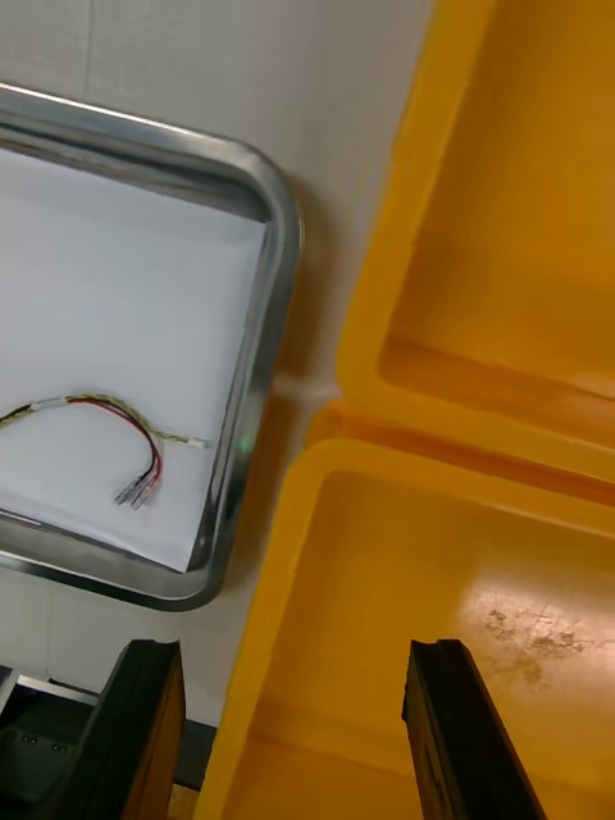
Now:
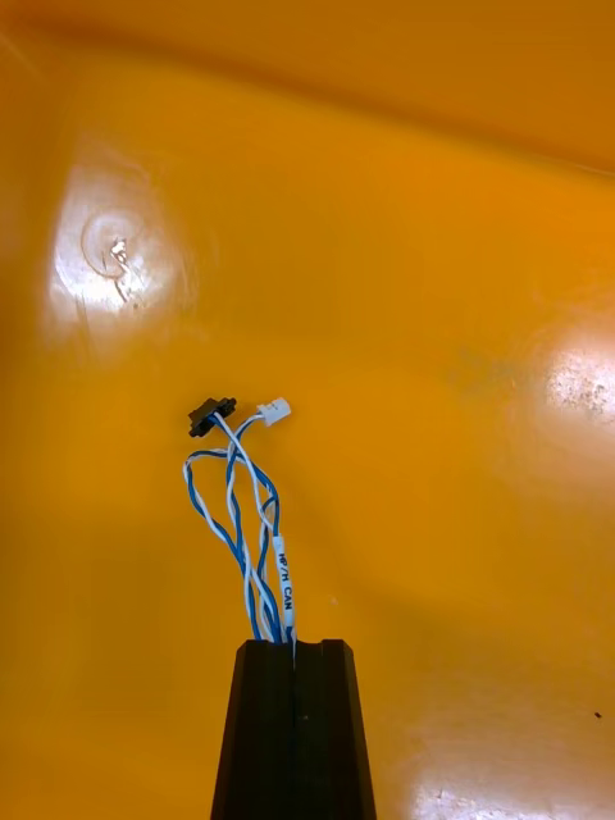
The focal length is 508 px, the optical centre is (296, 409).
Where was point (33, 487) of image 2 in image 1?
[566, 48]
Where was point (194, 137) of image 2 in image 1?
out of view
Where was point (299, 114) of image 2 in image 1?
out of view
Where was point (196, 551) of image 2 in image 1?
out of view
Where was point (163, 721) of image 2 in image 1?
out of view
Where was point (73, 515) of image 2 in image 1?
[593, 72]
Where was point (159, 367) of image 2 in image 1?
out of view
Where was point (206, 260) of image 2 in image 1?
out of view
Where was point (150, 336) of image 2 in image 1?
out of view
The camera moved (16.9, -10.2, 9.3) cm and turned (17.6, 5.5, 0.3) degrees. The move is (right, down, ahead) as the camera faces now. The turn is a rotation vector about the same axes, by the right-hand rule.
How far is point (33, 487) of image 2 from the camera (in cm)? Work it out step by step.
Same point in image 1: (566, 48)
Lens distortion: small
Corrected for the turn = (566, 48) rotated by (-17.6, -5.5, -0.3) degrees = (472, 254)
Parallax in x = 472 - 33 = 439 px
Pixels from centre = 472 - 296 = 176 px
Depth = (focal length * move right - pixels from centre * move ahead) / parallax = (508 * 16.9 - 176 * 9.3) / 439 = (8585.2 - 1636.8) / 439 = 6948.4 / 439 = 15.8 cm
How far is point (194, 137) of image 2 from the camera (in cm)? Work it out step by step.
Same point in image 1: out of view, so can't triangulate
Depth ~ 14.7 cm
